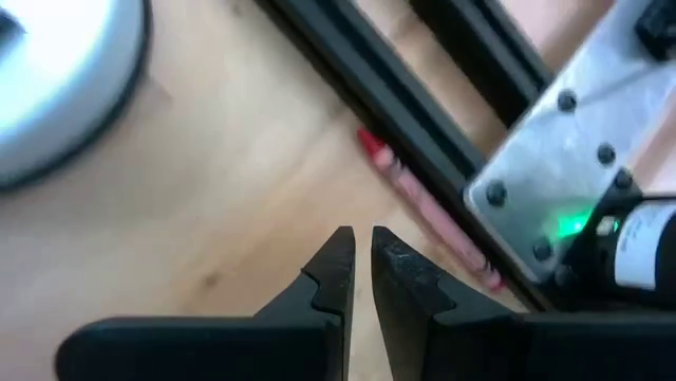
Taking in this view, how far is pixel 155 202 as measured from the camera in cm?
11.9

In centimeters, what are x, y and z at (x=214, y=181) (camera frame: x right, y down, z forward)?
(-4.4, -0.2, 12.4)

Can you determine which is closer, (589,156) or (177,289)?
(177,289)

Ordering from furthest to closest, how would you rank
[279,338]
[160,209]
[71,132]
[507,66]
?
[507,66]
[160,209]
[71,132]
[279,338]

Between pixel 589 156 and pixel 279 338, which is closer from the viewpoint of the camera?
pixel 279 338

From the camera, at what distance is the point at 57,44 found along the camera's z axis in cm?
8.5

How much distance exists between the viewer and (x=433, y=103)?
129mm

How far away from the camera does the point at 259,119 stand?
0.130 m

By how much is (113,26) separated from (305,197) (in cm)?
7.9

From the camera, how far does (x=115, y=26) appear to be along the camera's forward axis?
0.092 meters

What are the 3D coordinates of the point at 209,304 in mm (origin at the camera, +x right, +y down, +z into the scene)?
(-45, 41, 122)

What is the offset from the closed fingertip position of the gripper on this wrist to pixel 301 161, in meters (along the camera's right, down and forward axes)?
(-0.024, -0.029, 0.025)

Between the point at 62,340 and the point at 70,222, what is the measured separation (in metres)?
0.037

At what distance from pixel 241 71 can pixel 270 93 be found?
0.013 metres

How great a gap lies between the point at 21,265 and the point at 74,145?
1.63 inches

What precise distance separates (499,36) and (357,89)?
70 mm

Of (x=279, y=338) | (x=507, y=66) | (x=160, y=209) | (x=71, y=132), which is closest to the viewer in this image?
(x=279, y=338)

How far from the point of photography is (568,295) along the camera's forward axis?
0.456 feet

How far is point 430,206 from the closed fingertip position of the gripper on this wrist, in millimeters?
48

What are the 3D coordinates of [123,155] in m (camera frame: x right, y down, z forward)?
(-0.073, -0.011, 0.116)

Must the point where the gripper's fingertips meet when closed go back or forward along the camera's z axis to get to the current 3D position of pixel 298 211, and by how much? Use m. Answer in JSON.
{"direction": "forward", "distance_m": 0.023}

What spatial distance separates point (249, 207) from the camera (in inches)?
5.02

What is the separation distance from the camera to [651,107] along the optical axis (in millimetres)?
160

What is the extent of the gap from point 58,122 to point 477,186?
133 millimetres

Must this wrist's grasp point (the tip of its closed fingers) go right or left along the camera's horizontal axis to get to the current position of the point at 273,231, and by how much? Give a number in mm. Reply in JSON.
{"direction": "left", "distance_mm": 34}

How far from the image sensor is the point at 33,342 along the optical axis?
0.107m

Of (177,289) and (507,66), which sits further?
(507,66)
